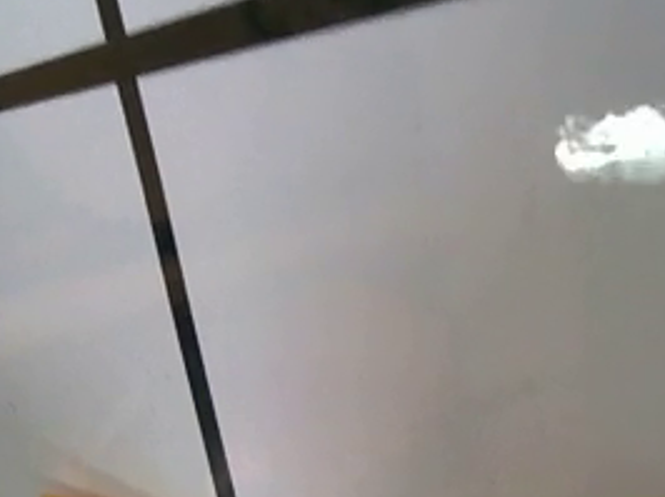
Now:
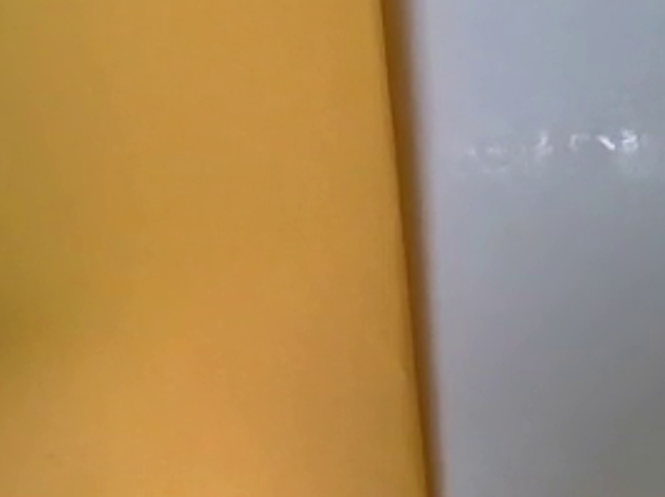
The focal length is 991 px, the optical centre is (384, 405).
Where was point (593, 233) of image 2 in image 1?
out of view
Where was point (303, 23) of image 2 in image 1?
out of view
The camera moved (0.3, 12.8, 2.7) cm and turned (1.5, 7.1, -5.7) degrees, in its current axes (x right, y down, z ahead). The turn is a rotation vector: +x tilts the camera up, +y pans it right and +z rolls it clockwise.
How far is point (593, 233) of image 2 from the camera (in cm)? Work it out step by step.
In image 1: out of view, so can't triangulate
Estimated depth ≈ 6.9 cm
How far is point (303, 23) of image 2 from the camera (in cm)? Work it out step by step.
In image 1: out of view, so can't triangulate
Estimated depth ≈ 7.8 cm
